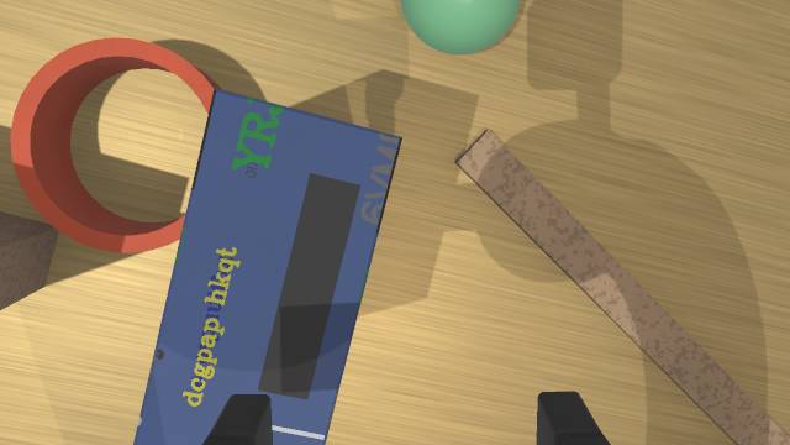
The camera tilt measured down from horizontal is 80°.
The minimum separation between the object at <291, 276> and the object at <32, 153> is 0.5 cm.
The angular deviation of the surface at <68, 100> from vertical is 0°.
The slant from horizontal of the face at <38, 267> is 90°.
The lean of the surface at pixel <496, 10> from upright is 53°.
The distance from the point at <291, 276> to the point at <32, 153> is 17.6 cm.
